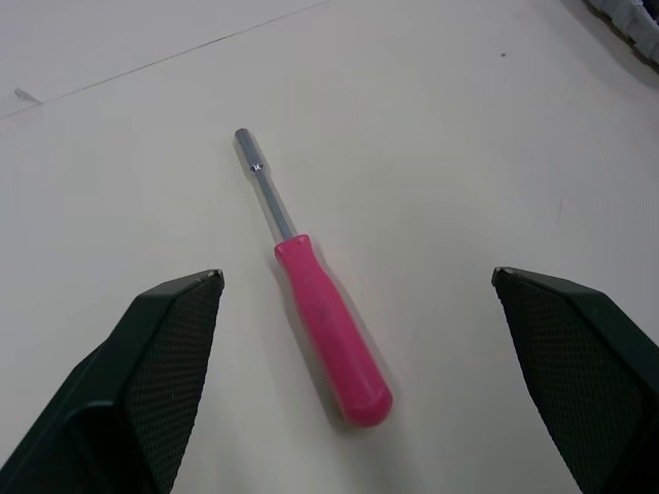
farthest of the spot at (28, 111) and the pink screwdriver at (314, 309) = spot at (28, 111)
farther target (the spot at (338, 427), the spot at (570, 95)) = spot at (570, 95)
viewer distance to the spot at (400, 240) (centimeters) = 20.0
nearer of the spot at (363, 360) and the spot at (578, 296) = spot at (578, 296)
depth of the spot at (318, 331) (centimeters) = 16.2
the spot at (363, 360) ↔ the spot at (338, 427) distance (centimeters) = 3.1
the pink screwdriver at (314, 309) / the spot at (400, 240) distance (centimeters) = 5.9
